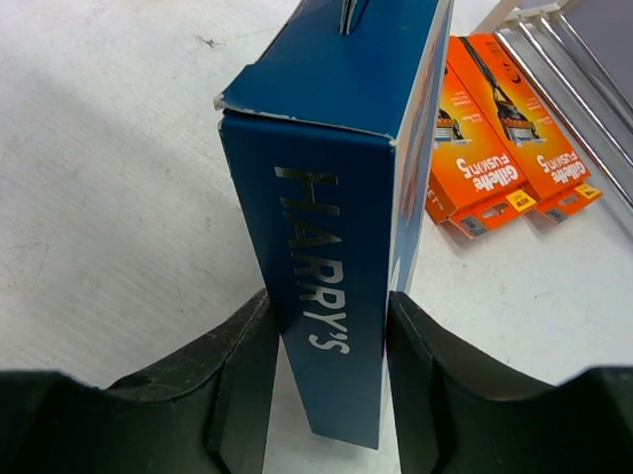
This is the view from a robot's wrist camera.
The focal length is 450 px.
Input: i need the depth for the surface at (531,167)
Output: Approximately 14.8 inches.
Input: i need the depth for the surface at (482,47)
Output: Approximately 16.9 inches.
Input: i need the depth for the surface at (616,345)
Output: Approximately 14.3 inches.
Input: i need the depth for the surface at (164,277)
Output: Approximately 9.2 inches.
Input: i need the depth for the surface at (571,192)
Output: Approximately 15.8 inches.
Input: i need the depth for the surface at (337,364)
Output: Approximately 5.9 inches.
